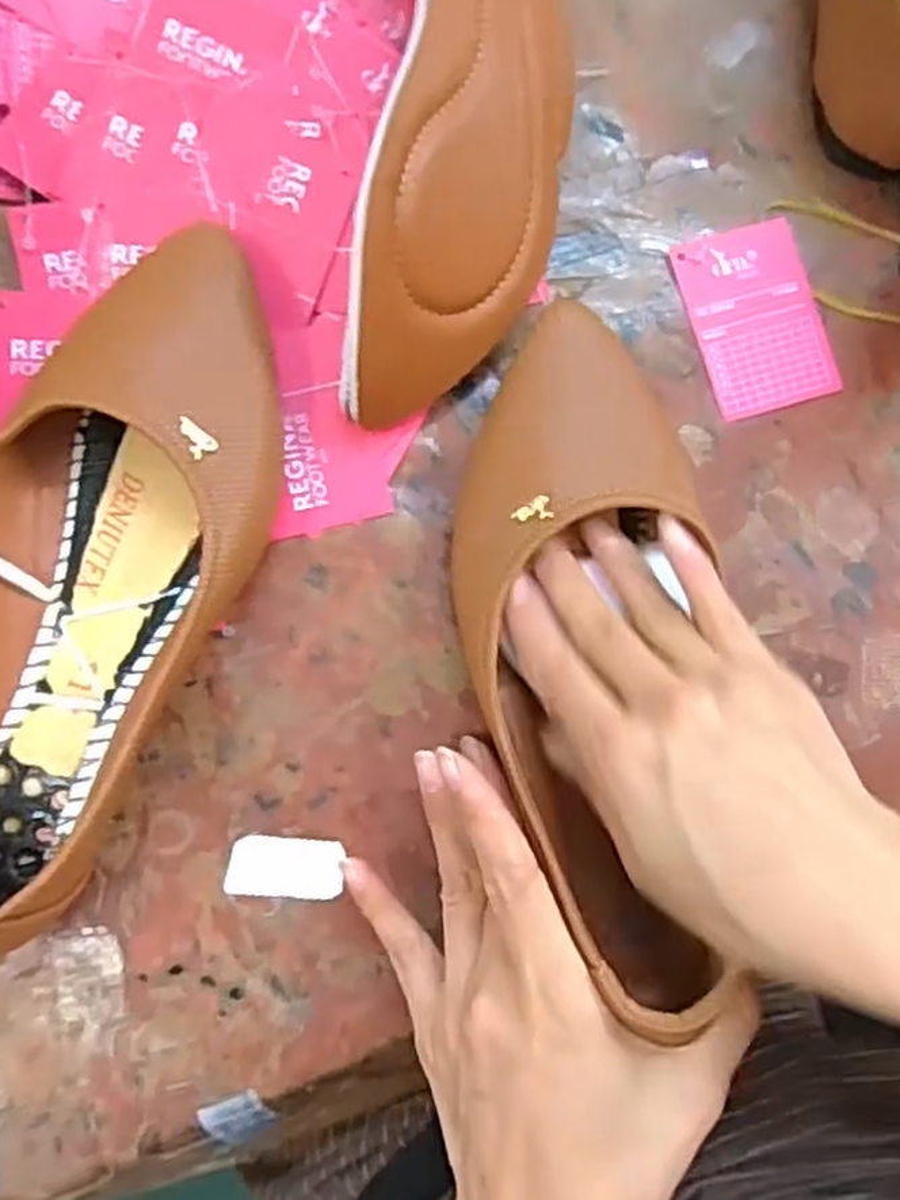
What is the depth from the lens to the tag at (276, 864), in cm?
32.7
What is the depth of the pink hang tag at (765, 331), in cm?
37.2
